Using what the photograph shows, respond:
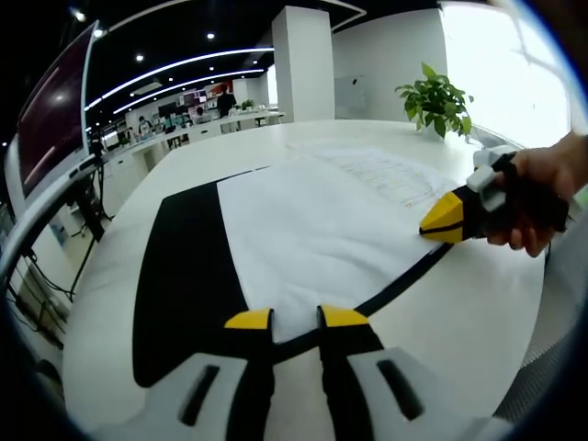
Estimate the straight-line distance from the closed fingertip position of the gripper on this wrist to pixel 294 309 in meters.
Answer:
0.010

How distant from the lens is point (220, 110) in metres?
3.605

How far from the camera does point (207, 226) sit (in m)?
0.216

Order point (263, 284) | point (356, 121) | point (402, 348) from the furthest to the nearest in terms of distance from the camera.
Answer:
point (356, 121) > point (263, 284) > point (402, 348)

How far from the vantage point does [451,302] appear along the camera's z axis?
108mm

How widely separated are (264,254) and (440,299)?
15.9cm

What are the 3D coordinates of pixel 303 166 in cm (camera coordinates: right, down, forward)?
(1.3, -9.5, 33.0)

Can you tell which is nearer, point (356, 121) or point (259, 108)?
point (356, 121)

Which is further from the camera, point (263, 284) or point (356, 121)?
point (356, 121)

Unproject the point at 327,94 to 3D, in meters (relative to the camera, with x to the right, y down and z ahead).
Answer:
(0.493, -1.982, 2.537)

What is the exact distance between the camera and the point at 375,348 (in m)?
0.064

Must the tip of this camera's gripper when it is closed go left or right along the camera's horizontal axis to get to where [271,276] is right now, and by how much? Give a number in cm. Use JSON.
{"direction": "left", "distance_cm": 2.3}

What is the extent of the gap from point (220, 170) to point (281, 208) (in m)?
0.232

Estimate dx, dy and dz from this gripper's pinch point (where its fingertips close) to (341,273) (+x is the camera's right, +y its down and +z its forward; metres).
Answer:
(0.032, -0.017, 0.030)

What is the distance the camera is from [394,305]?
0.392ft

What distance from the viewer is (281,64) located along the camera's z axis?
2.259m

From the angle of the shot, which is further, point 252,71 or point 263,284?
point 252,71

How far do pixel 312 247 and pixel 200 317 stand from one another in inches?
4.43

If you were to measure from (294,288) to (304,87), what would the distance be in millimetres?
2973

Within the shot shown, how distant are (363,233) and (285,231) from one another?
0.254 ft

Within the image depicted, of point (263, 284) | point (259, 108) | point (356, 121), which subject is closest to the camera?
point (263, 284)

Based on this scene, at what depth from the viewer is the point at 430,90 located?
56.7 centimetres

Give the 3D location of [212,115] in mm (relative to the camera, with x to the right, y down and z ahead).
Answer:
(-1771, -2239, 3397)

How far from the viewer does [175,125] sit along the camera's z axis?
4.049 meters

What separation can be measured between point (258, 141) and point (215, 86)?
21.806ft

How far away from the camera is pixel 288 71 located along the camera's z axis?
85.36 inches

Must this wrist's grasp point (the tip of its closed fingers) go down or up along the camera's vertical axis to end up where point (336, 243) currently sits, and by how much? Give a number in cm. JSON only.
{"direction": "up", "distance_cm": 3.8}
